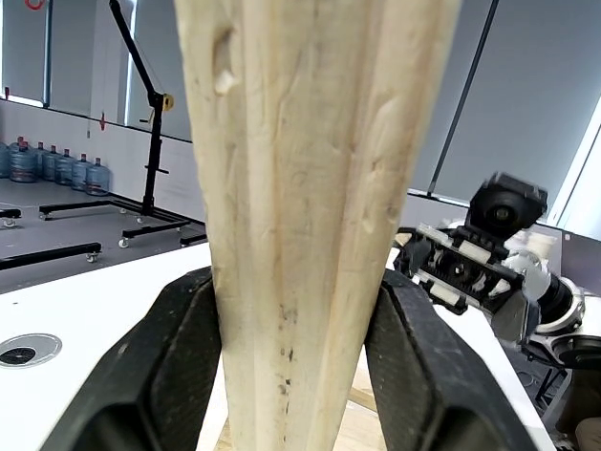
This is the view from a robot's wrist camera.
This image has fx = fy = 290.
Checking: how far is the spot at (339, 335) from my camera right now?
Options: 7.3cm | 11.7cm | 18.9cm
7.3cm
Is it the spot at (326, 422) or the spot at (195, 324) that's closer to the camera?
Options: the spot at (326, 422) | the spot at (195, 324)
the spot at (195, 324)
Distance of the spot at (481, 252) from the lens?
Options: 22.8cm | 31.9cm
22.8cm
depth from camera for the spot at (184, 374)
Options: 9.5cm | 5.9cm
5.9cm
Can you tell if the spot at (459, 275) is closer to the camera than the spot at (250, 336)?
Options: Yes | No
No
